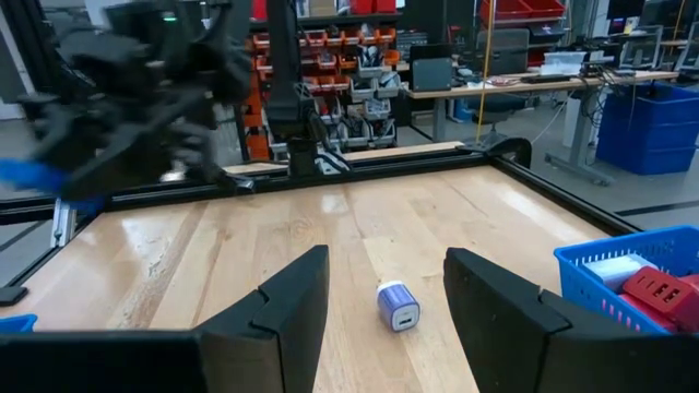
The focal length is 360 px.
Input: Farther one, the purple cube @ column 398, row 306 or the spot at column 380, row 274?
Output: spot at column 380, row 274
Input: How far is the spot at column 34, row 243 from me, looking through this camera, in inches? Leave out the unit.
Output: 20.5
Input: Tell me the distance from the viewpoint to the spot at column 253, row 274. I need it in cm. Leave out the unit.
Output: 41.5
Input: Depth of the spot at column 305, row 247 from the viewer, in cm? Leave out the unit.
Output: 46.4
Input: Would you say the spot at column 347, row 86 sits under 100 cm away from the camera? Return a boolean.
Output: false
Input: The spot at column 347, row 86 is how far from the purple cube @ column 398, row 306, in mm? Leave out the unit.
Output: 2012
